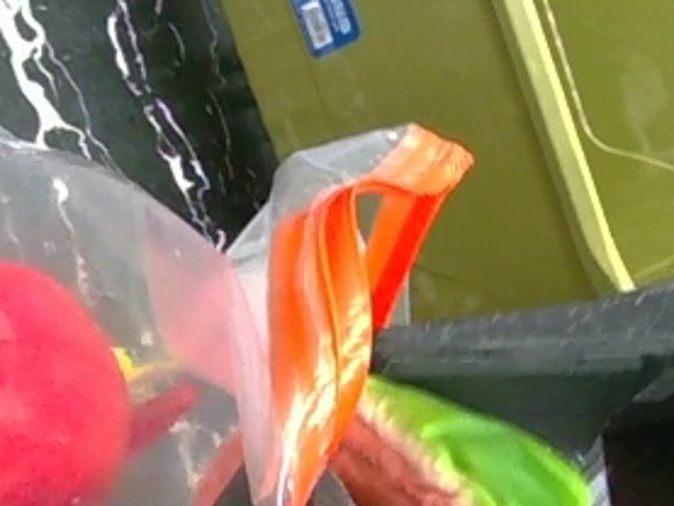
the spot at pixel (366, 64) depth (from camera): 43.6 centimetres
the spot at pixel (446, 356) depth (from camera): 16.6 centimetres
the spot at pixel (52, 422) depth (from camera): 22.5 centimetres
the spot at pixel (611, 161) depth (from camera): 65.5 centimetres
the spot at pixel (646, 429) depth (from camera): 20.8 centimetres
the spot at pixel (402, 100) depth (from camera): 43.0 centimetres
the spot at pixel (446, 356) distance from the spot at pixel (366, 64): 28.5 centimetres
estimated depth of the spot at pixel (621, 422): 19.3 centimetres
